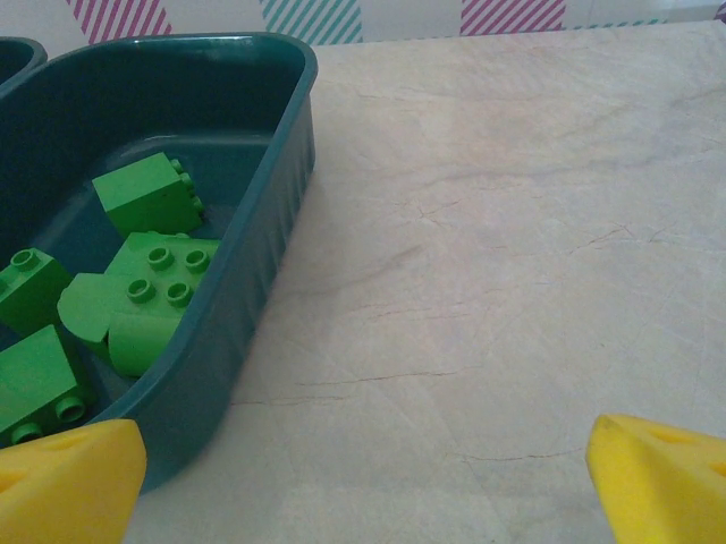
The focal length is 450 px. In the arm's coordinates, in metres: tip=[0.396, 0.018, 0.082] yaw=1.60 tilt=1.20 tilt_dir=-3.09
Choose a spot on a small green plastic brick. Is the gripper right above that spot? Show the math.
Small green plastic brick: at (148, 195)
Spot straight below the gripper: (380, 524)
Offset right in the picture ~ -0.106 m
Offset up in the picture ~ 0.136 m
Picture right, in the arm's axes = (cos(yaw), sin(yaw)) = (cos(1.60), sin(1.60)) = (-0.029, 1.000)
Picture up, in the arm's axes = (-sin(yaw), cos(yaw)) = (-1.000, -0.029)
Move = offset right * picture right + offset up * picture up = -0.106 * (-0.029, 1.000) + 0.136 * (-1.000, -0.029) = (-0.133, -0.110) m
Target = tip + move = (0.396, 0.018) + (-0.133, -0.110) = (0.263, -0.092) m
Length of the move = sqrt((-0.133)**2 + (-0.110)**2) = 0.173 m
Lined up (within 0.02 m)? 0.173 >= 0.02, so no
